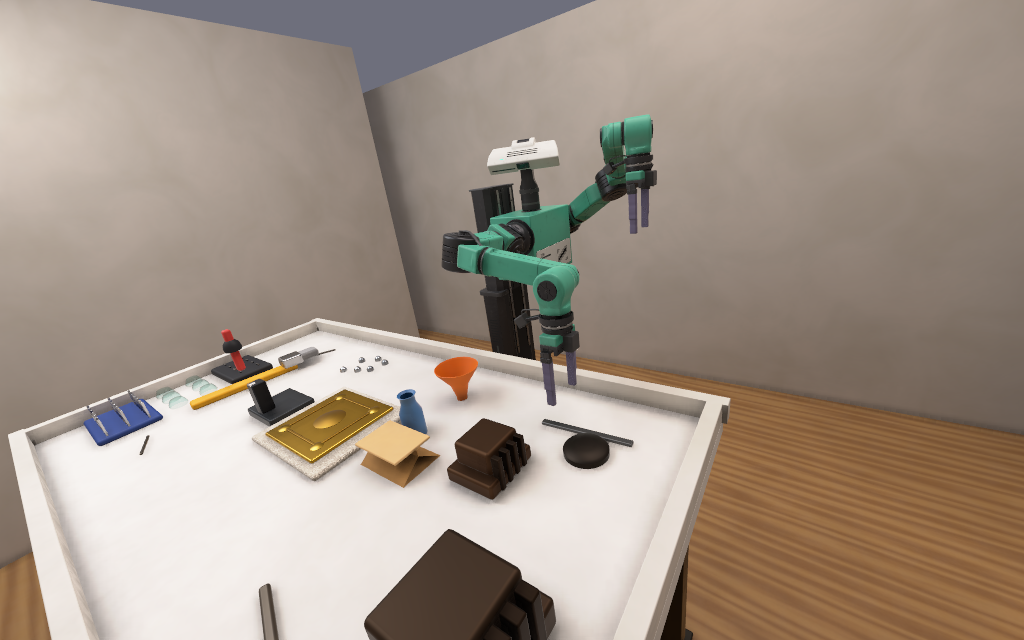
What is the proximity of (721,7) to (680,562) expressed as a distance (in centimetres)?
210.2

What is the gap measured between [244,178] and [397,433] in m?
2.163

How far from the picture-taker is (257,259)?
2.300 meters

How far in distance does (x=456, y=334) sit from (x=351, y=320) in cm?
91.2

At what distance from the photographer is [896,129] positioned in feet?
4.872

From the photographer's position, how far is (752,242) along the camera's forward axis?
74.39 inches

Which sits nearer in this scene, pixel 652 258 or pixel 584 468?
pixel 584 468

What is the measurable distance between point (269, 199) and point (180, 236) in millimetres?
502

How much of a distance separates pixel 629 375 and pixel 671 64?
1.659 metres

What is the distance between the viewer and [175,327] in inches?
79.71

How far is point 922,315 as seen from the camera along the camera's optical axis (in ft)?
5.357

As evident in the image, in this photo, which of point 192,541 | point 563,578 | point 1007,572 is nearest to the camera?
point 563,578

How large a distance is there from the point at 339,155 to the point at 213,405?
203.6cm

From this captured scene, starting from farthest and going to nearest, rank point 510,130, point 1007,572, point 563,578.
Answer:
1. point 510,130
2. point 1007,572
3. point 563,578

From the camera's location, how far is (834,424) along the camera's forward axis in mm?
1786

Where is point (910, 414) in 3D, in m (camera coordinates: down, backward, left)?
(0.433, -1.777, -1.827)

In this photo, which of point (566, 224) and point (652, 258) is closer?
point (566, 224)

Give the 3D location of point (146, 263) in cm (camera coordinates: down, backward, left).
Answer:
(-27.8, -190.8, 180.0)

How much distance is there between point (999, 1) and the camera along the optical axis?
1.255 metres

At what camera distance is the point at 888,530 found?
4.236 feet

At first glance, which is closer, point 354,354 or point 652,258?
point 354,354

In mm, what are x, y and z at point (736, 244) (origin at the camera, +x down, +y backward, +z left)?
(-376, -1932, -1119)

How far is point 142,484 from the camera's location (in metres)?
0.851
